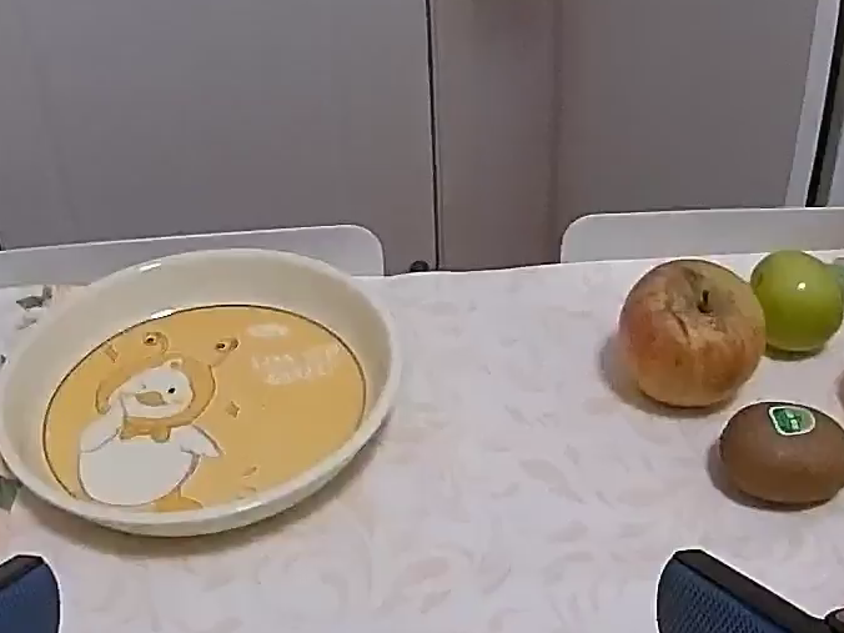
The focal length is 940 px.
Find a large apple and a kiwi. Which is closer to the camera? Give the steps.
Large apple: pixel (693, 322), depth ≈ 40.4 cm
Kiwi: pixel (783, 452), depth ≈ 36.8 cm
Depths: 36.8 < 40.4
Closer to the camera: kiwi
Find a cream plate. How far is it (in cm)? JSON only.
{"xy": [200, 390], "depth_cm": 46.5}
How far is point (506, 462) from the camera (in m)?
0.420
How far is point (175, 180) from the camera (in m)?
1.459
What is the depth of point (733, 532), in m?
0.375
